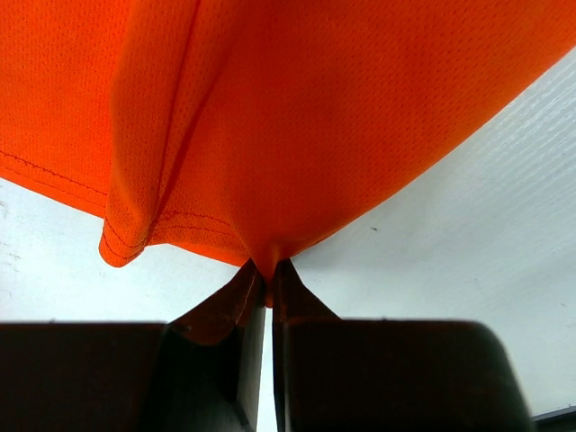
* **lens-to-surface at (164, 88) distance (millimeters):** 95
* **lens-to-surface at (437, 257) distance (millimeters):** 138
* **lens-to-surface at (326, 102) distance (millimeters):** 96
* **lens-to-surface at (516, 264) distance (millimeters):** 135
* **lens-to-surface at (22, 197) distance (millimeters):** 140
